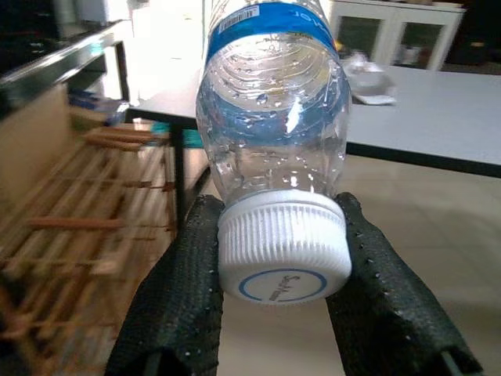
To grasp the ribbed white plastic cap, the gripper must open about 2.7 cm.
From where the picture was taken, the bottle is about 8.6 cm away.
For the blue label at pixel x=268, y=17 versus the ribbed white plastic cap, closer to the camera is the ribbed white plastic cap.
